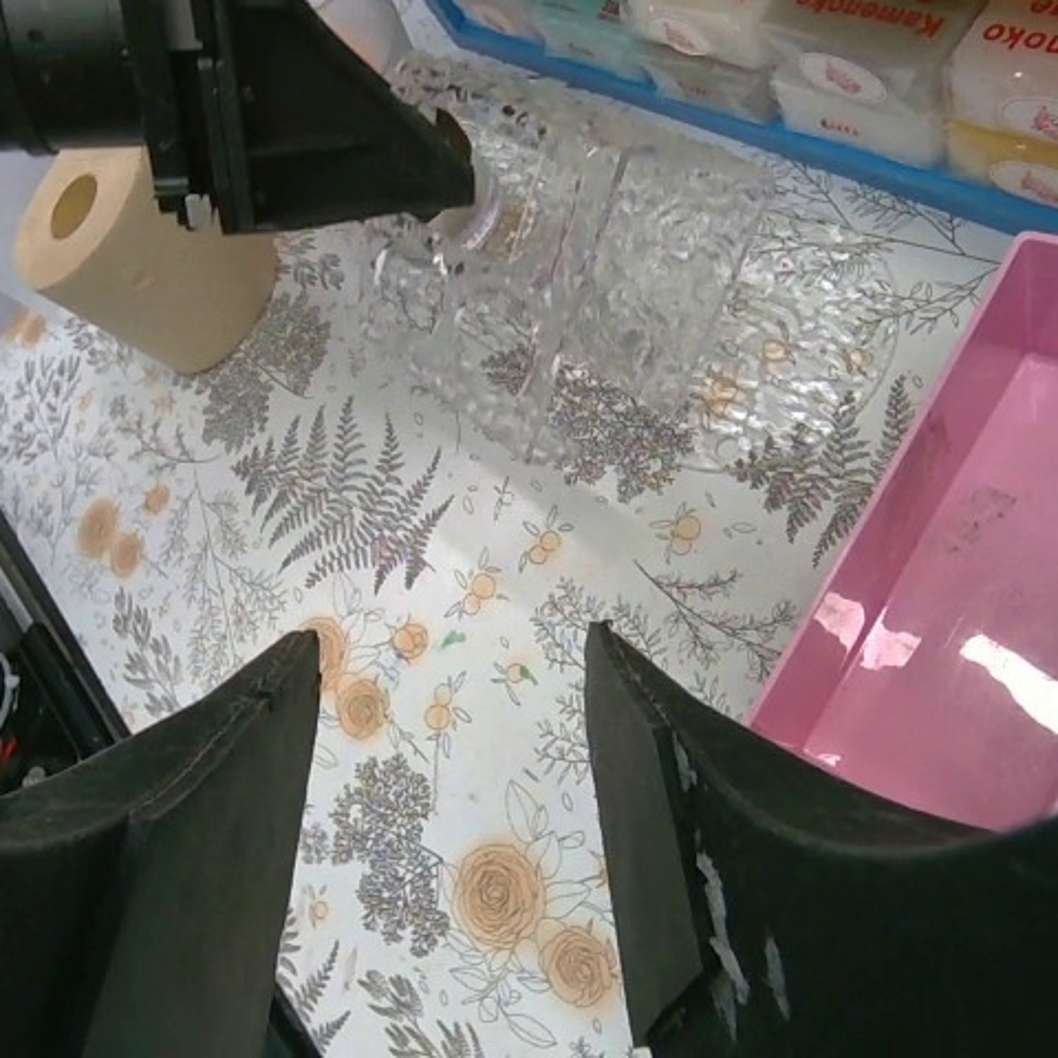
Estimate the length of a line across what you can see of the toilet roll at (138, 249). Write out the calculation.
True size: about 14.2 cm
Edges: (37, 192), (259, 318)
Apparent size = sqrt((259 - 37)^2 + (318 - 192)^2) = 255 px
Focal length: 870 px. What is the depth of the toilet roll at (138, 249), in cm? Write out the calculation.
Depth = focal length * true size / apparent size = 870 * 14.2 / 255 = 48.4 cm
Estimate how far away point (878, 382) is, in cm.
32.1
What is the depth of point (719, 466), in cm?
34.5
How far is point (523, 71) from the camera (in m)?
0.47
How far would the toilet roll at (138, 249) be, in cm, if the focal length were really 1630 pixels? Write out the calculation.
Depth = focal length * true size / apparent size = 1630 * 14.2 / 255 = 90.8 cm
